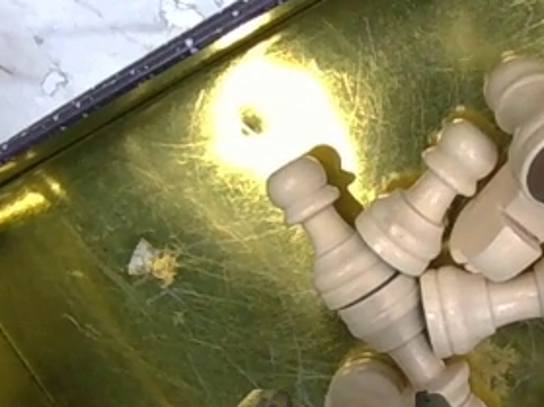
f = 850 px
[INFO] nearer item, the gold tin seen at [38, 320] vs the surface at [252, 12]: The surface at [252, 12].
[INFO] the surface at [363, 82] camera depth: 161 millimetres.
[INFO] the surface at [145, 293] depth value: 183 millimetres.
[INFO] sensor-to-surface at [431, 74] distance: 157 millimetres.
